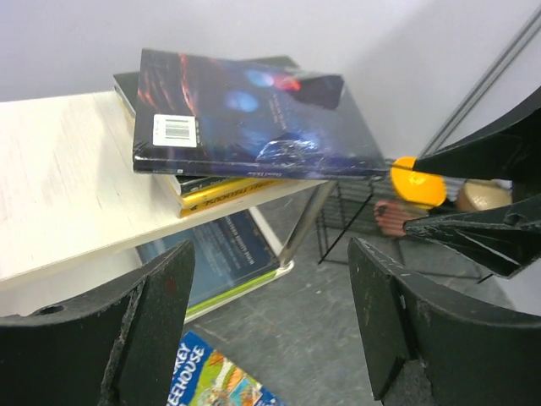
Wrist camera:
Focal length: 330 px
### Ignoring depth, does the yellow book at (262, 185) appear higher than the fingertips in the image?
Yes.

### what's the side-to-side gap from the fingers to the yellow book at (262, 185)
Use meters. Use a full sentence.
Measured sideways from the fingers, the position of the yellow book at (262, 185) is 0.011 metres to the left.

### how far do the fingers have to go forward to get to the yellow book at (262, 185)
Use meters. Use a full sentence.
Along the gripper's pointing direction, the yellow book at (262, 185) lies ahead of the fingertips by 0.146 metres.

